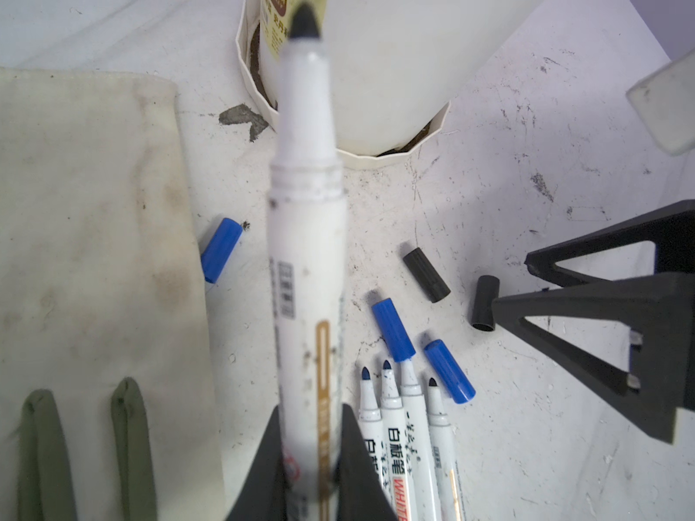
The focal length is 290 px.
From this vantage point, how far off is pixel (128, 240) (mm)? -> 134 millimetres
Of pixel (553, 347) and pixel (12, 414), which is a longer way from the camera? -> pixel (553, 347)
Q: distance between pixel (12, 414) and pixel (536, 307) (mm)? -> 246 millimetres
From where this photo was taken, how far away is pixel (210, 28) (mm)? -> 201 millimetres
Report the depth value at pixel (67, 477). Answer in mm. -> 106 millimetres
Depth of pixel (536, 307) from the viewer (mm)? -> 167 millimetres
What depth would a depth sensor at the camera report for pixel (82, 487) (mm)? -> 108 millimetres
